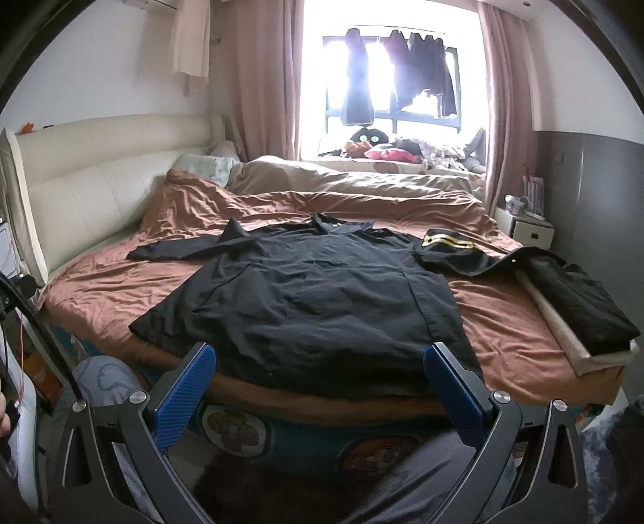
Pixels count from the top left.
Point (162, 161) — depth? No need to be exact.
Roughly 45 in.
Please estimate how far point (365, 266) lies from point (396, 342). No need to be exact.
Roughly 9 in.
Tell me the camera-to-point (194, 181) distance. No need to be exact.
Roughly 43 in.
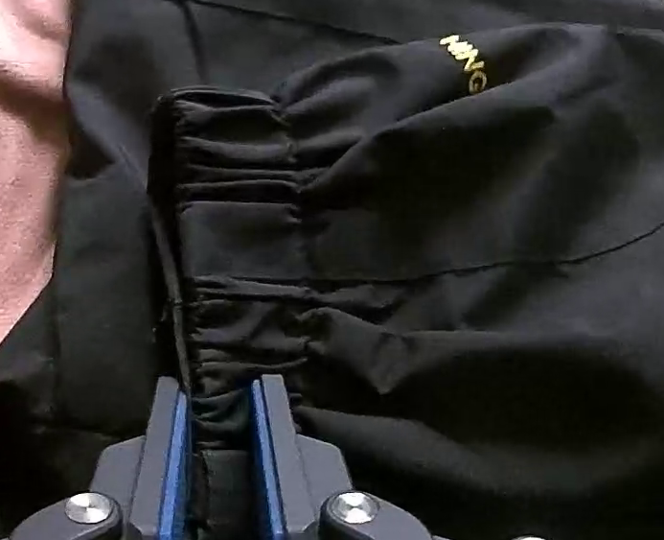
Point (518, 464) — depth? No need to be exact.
Roughly 5 in.
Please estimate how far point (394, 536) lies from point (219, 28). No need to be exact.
Roughly 6 in.
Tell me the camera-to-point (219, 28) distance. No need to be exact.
Roughly 6 in.
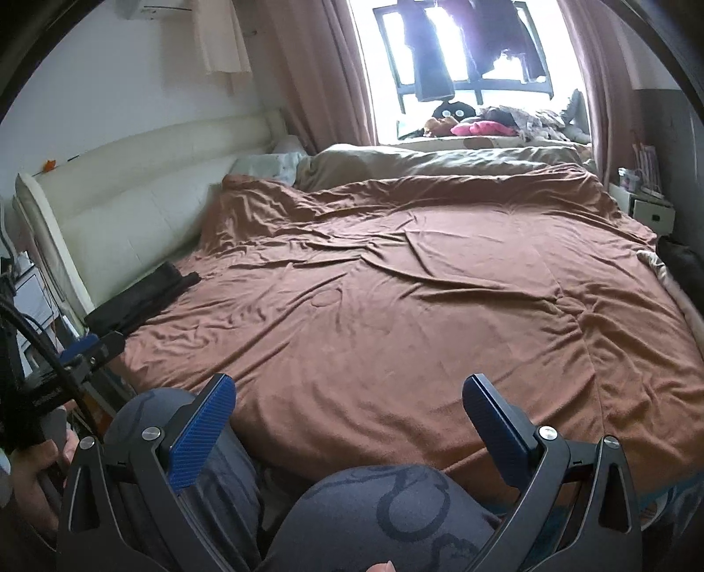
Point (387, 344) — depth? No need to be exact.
Roughly 11 in.
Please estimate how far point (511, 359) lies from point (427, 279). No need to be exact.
Roughly 7 in.
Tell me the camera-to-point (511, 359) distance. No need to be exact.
Roughly 8 in.
